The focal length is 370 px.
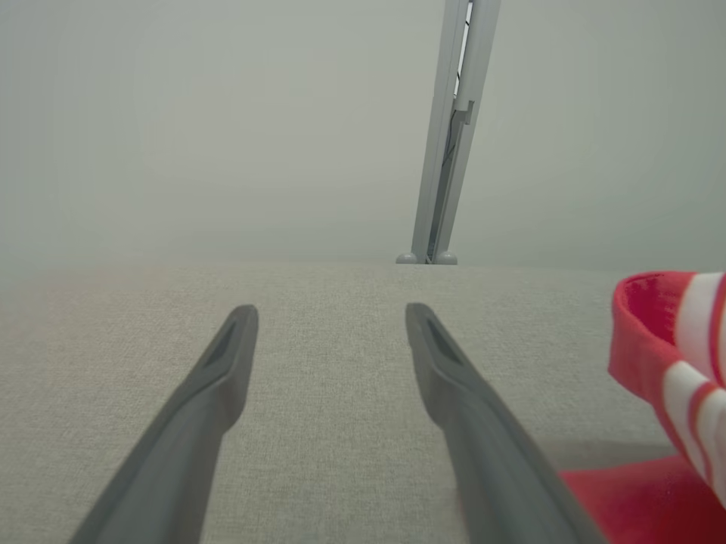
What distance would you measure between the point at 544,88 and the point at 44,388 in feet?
2.289

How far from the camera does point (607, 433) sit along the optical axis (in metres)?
0.217

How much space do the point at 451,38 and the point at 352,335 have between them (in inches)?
18.89

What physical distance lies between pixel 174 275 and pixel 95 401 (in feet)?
0.556

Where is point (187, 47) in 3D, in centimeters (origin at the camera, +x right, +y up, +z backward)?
(-25.7, 33.2, -53.1)

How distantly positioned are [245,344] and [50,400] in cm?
22.5

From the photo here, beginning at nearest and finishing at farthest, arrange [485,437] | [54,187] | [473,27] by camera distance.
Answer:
[485,437]
[473,27]
[54,187]

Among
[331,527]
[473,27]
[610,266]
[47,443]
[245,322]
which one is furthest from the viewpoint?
[610,266]

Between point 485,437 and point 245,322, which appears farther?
point 245,322

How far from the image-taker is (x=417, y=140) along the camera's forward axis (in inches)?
23.88

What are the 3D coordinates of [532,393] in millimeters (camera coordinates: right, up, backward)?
(109, -79, -241)

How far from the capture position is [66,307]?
1.012ft

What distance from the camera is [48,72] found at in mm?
537

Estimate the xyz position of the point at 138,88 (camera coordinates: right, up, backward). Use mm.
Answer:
(-350, 288, -555)

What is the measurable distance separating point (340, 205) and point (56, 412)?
517 millimetres

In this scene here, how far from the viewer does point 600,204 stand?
66.8cm

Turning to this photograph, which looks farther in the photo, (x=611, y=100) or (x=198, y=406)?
(x=611, y=100)

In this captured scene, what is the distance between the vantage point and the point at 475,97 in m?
0.585

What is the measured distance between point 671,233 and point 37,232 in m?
1.201

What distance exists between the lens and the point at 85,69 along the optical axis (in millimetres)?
539

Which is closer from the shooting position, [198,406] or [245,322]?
[198,406]

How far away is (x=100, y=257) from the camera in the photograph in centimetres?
69.5

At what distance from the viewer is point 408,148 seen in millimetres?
612
